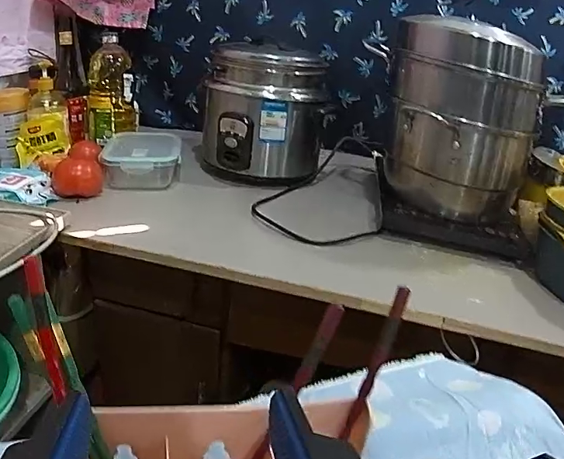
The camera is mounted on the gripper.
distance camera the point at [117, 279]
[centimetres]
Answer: ~85.0 centimetres
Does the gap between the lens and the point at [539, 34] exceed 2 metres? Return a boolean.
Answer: False
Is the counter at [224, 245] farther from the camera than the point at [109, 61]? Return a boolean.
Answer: False
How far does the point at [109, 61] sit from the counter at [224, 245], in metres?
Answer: ~0.522 metres
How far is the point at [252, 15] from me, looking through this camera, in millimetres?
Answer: ~1068 millimetres
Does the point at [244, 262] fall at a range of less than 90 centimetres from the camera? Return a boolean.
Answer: True
